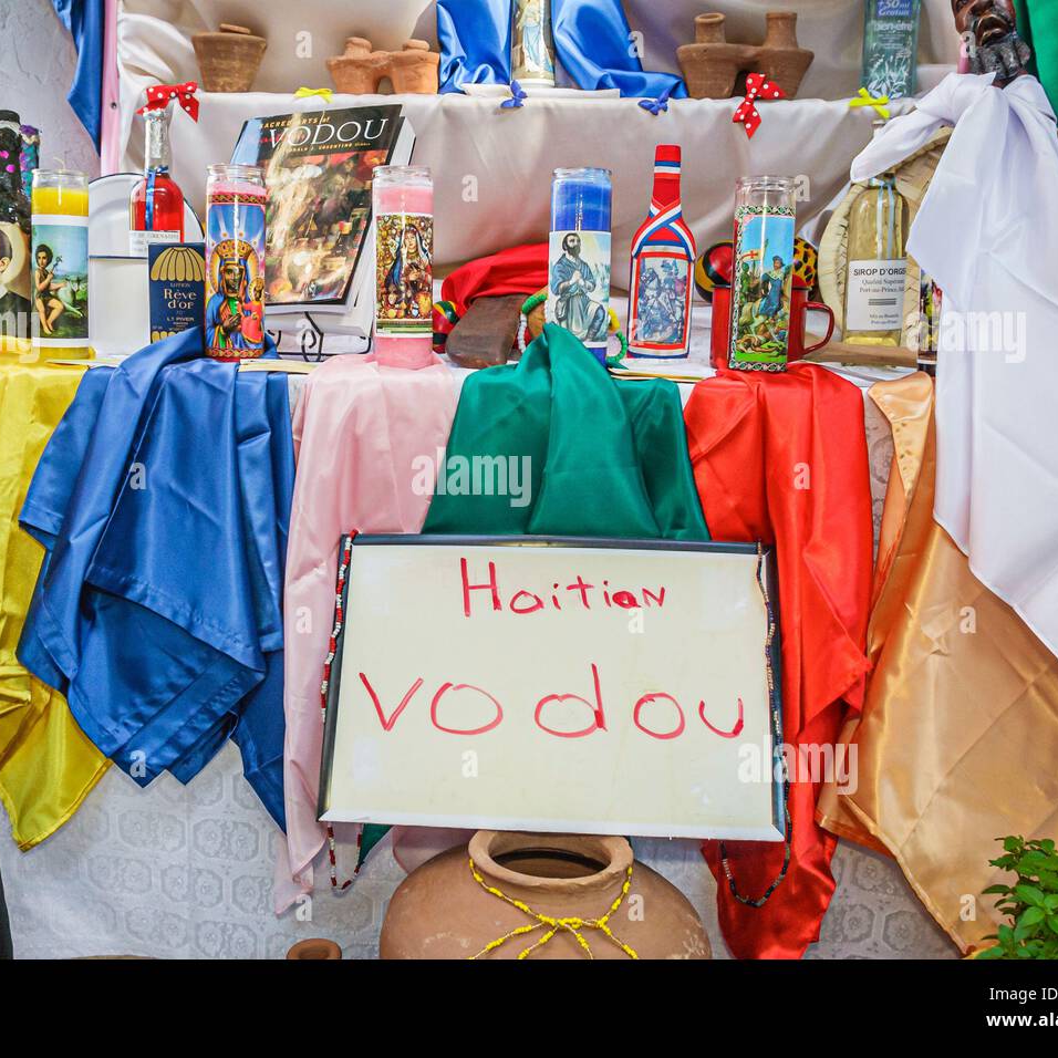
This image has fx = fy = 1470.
The z-distance from the camera to the blue satin cloth at <168, 564> is 1.49 metres.
In this image, the depth of the red satin cloth at <825, 604> is roughly 1.43 metres.
